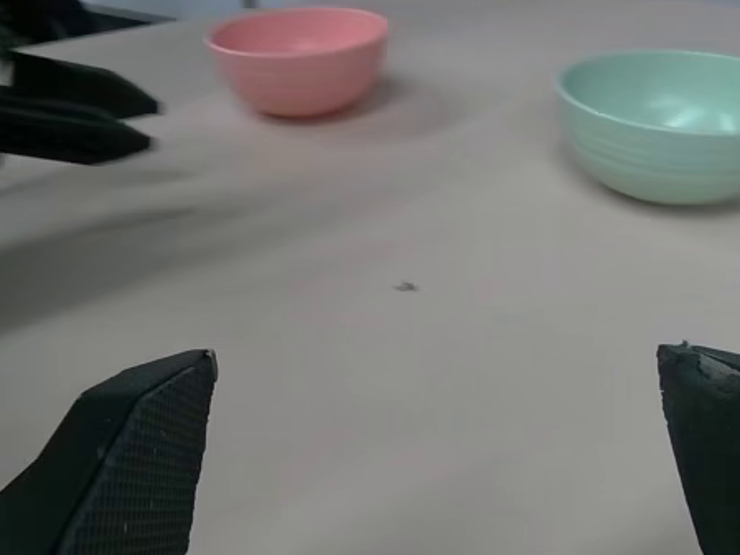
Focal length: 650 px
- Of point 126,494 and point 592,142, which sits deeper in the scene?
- Point 592,142.
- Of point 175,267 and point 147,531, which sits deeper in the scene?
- Point 175,267.
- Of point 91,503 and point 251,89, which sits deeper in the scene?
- Point 251,89.
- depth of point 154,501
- 7.5 centimetres.
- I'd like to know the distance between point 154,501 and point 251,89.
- 40.3 centimetres.
